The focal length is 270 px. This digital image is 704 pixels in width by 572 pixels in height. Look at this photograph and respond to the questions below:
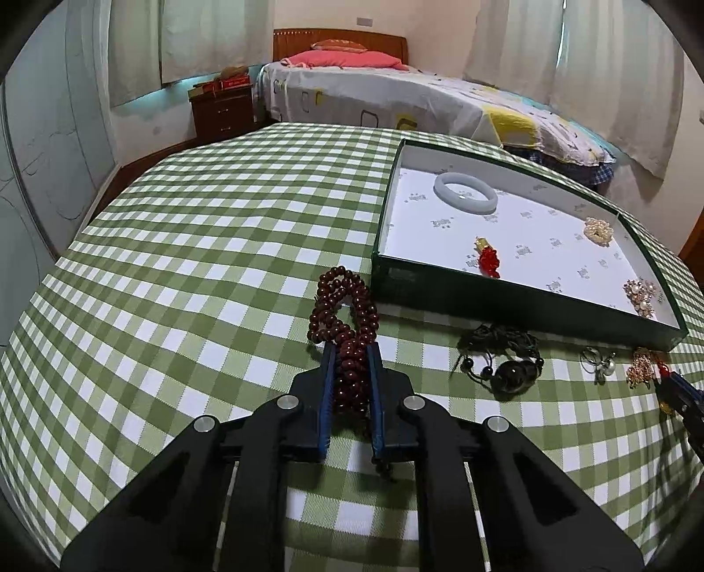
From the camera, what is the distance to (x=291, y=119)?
4.240 feet

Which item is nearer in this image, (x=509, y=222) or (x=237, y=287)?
(x=237, y=287)

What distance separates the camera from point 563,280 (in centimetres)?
17.6

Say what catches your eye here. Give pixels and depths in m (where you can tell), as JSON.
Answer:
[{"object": "black cord pendant", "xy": [505, 365]}, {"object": "table", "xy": [185, 246], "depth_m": 0.185}, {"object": "dark red bead strand", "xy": [347, 303]}]

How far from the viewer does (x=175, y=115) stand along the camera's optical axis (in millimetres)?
1505

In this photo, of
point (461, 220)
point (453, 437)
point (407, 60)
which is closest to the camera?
point (453, 437)

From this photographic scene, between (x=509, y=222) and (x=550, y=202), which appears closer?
(x=509, y=222)

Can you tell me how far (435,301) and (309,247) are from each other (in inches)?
3.70

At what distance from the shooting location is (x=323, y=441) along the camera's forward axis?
0.062m

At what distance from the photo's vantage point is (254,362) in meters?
0.126

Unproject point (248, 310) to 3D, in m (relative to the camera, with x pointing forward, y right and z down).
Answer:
(0.148, -0.060, 0.015)

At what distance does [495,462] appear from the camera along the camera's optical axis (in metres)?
0.048

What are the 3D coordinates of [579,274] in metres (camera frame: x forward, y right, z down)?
(0.182, 0.206, -0.008)

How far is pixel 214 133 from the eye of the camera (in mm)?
1553

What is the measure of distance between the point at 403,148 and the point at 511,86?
1.898m

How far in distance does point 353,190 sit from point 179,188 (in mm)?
204

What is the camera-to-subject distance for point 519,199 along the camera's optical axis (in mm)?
262

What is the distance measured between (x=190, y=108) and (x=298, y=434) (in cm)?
243.0
